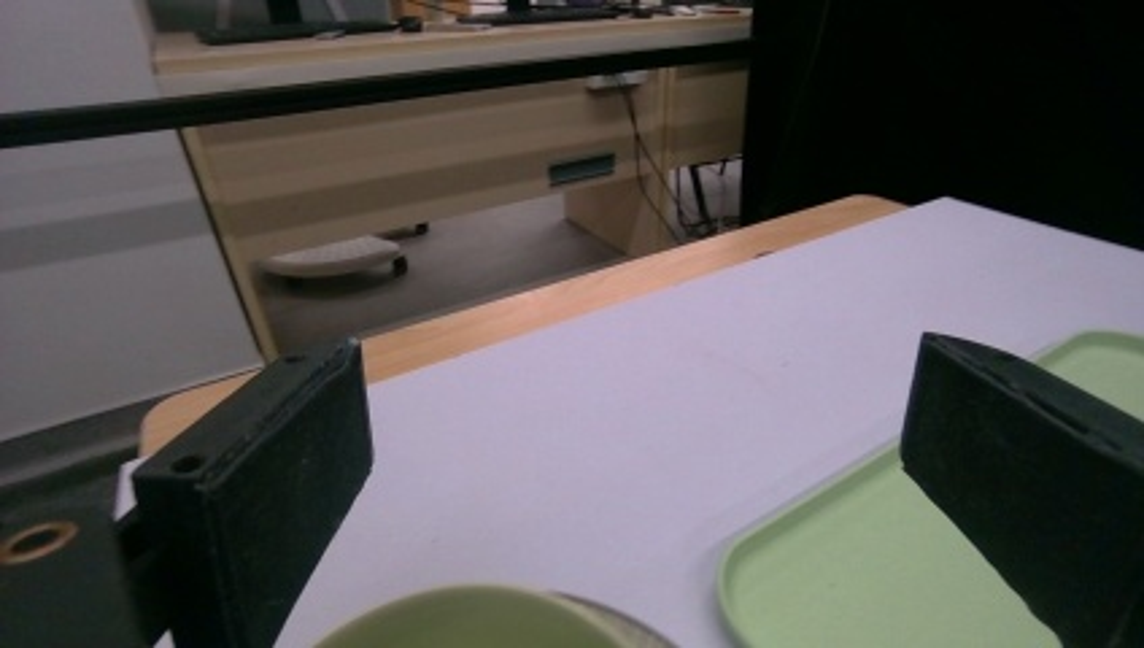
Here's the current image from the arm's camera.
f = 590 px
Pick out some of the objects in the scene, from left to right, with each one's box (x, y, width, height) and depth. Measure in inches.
- wooden desk: [140, 197, 764, 257]; 18.0 in
- wooden desk: [154, 16, 593, 343]; 48.9 in
- green tray: [718, 332, 426, 316]; 10.3 in
- office chair: [742, 0, 402, 248]; 39.2 in

